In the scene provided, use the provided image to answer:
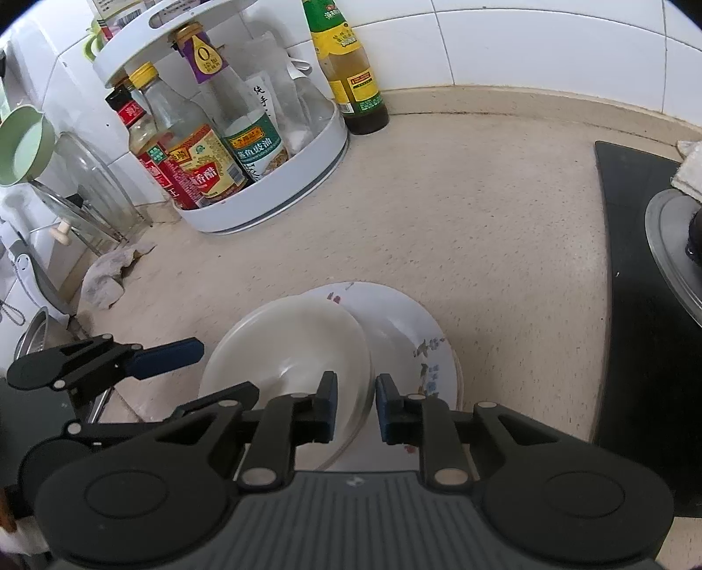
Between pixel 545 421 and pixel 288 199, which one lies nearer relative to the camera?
pixel 545 421

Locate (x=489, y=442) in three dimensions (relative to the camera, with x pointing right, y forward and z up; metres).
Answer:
(0.033, 0.070, -0.034)

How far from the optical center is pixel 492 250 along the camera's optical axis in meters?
0.269

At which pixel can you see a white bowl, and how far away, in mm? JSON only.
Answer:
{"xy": [290, 342], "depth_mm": 183}

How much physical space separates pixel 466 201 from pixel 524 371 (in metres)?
0.186

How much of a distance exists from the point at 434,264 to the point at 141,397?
0.361m

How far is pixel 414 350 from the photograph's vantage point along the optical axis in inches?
8.35

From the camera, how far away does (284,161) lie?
387mm

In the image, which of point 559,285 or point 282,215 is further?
point 282,215

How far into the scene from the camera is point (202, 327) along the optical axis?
0.343 m

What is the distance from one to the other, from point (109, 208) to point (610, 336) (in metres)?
0.762

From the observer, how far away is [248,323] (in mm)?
179

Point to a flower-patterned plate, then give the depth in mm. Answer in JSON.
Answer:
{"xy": [421, 351], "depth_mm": 208}

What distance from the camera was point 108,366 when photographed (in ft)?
0.486

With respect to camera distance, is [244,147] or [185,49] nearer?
[185,49]

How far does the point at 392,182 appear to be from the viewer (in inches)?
14.52

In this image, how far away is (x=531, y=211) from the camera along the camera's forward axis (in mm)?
277

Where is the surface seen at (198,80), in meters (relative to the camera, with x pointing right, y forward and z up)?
(-0.175, 0.274, 0.252)

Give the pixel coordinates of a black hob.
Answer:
(636, 263)

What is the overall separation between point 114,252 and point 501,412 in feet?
2.127
